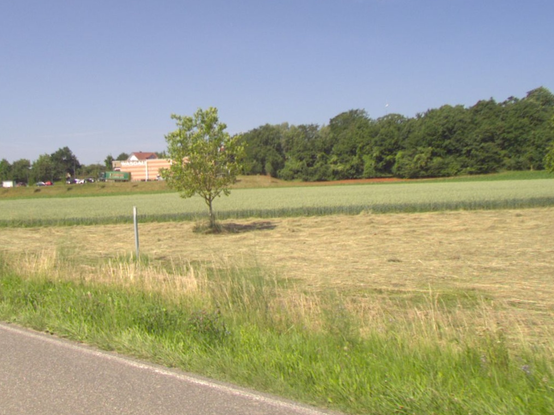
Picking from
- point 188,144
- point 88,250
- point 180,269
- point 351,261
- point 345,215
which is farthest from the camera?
point 345,215

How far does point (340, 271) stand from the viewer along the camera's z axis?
52.3 feet

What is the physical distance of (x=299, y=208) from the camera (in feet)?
126

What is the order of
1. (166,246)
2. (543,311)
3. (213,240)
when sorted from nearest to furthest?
(543,311)
(166,246)
(213,240)

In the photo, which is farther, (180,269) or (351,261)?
(351,261)

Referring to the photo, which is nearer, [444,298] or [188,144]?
[444,298]

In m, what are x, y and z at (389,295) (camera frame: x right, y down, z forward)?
(2.37, 1.85, 12.43)

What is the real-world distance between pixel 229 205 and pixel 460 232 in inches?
794

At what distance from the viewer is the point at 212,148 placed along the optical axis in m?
27.5

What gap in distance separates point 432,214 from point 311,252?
16.7 metres

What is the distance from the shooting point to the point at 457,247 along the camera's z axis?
71.0ft

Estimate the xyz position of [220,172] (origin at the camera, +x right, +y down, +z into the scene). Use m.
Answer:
(-3.02, -1.81, 28.87)

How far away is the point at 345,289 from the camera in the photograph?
13.1 meters

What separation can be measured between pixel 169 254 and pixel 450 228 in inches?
559

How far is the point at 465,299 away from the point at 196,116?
745 inches

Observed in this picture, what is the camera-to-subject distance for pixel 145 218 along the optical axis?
37984 millimetres

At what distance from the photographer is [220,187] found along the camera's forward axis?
2942 cm

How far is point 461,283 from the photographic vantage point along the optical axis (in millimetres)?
13415

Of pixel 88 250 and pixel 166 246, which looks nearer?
pixel 88 250

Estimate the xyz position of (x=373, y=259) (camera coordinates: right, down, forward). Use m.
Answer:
(3.16, 1.70, 19.32)

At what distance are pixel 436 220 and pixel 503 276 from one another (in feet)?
61.5

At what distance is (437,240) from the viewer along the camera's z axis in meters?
23.8

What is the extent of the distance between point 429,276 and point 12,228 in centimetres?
3151
